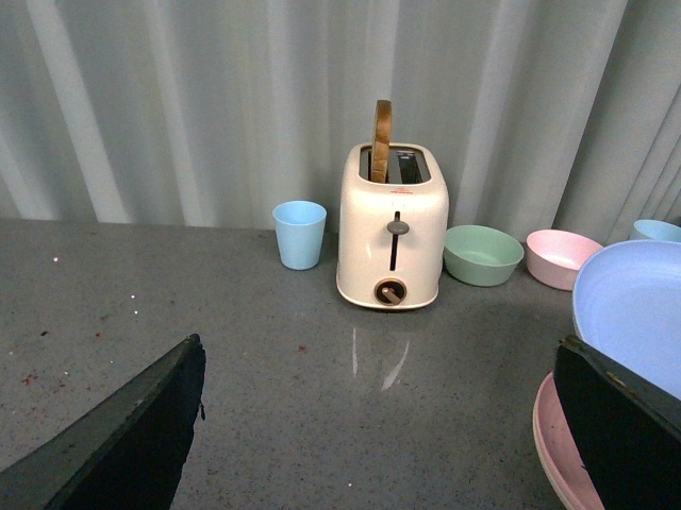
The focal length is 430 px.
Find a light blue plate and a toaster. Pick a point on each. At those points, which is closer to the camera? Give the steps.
Light blue plate: at (628, 287), depth ≈ 35.6 cm
Toaster: at (394, 220), depth ≈ 47.9 cm
Depths: 35.6 < 47.9
Answer: light blue plate
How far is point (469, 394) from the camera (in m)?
0.449
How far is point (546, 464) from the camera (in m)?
0.311
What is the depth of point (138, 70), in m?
0.628
